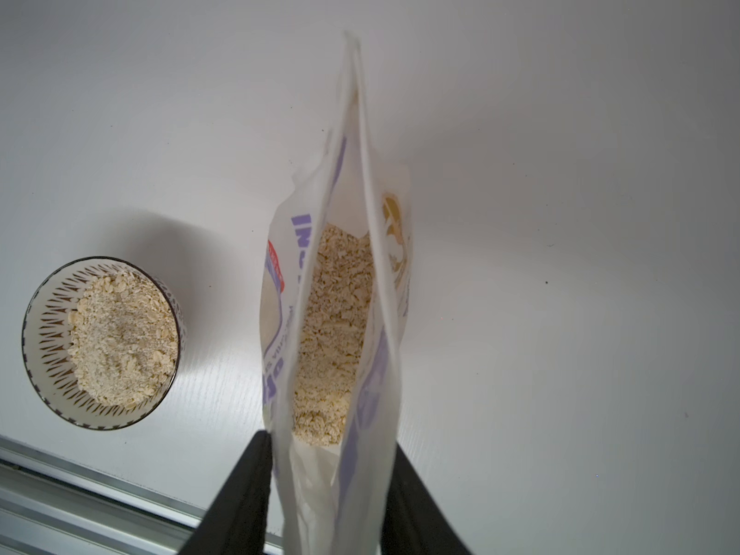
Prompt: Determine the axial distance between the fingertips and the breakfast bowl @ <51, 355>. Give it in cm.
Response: About 12.0 centimetres along the axis.

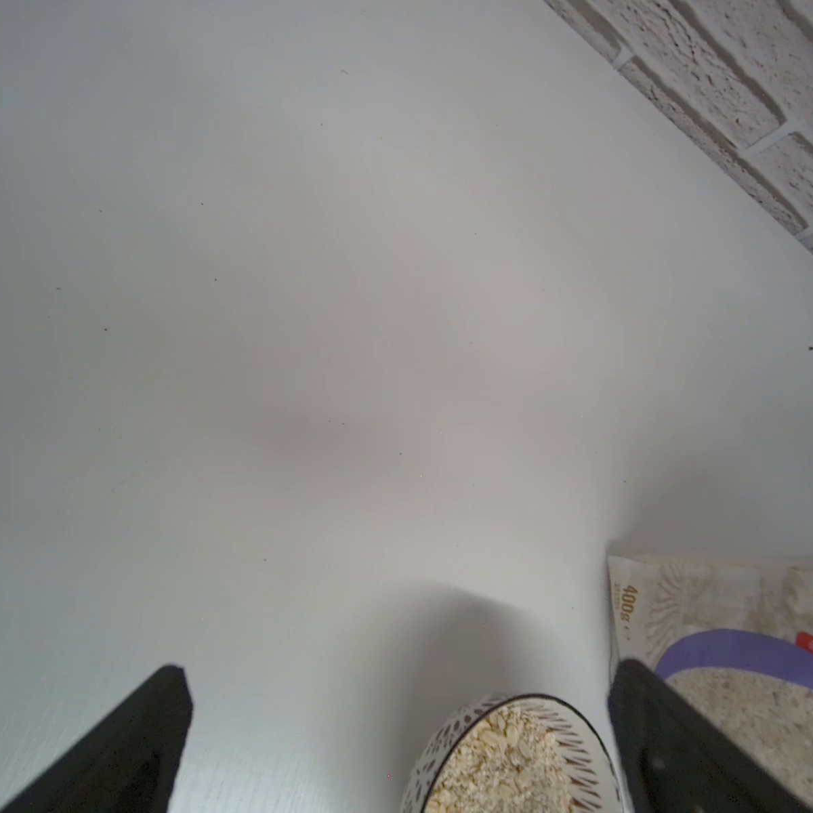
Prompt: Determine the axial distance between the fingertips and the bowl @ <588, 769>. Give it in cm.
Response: About 6.2 centimetres along the axis.

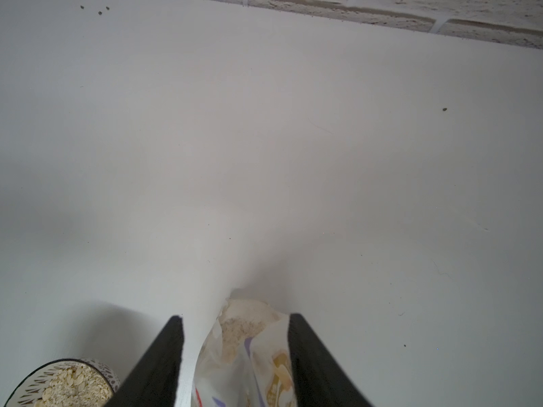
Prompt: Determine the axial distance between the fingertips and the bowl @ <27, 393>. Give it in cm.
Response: About 5.4 centimetres along the axis.

